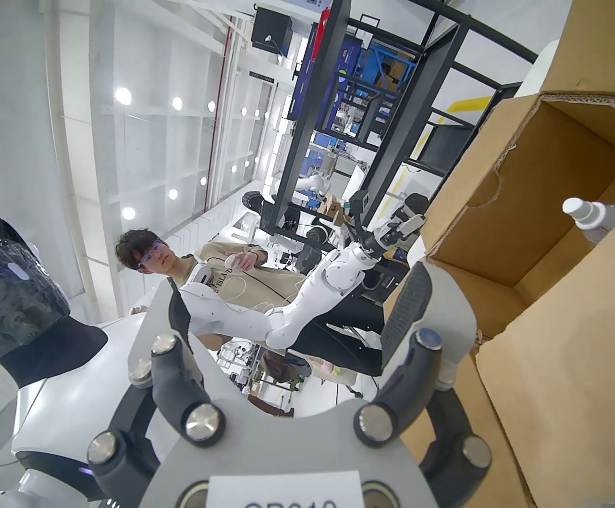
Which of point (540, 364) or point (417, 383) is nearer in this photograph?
point (417, 383)

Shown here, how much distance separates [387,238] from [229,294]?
0.641 metres

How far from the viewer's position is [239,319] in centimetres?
65.2

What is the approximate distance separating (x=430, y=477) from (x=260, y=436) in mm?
50

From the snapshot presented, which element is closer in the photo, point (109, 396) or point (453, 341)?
point (453, 341)

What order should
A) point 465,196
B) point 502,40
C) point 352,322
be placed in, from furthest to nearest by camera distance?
point 352,322
point 502,40
point 465,196

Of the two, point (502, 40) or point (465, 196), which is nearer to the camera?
point (465, 196)

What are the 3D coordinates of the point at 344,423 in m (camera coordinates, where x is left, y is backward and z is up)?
(-0.012, -0.059, -0.045)

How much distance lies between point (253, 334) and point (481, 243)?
591 mm

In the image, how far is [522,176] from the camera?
27.4cm

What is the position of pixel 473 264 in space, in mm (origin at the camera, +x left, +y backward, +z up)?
(-258, -334, -20)

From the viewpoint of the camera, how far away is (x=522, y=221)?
0.297 metres

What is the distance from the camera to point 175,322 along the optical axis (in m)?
0.094

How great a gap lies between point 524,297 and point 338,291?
0.368 m

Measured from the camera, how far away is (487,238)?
1.034ft

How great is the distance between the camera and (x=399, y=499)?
0.046 m

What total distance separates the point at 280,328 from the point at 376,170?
71.1cm

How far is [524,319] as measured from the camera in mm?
175

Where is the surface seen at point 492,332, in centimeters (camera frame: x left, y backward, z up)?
(-21.6, -24.8, -9.0)

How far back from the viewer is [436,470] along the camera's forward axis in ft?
0.202

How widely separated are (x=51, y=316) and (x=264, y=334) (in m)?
0.473

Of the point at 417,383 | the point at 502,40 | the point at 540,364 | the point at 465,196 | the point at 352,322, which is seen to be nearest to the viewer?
the point at 417,383

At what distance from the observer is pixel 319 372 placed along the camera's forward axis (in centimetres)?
129.4
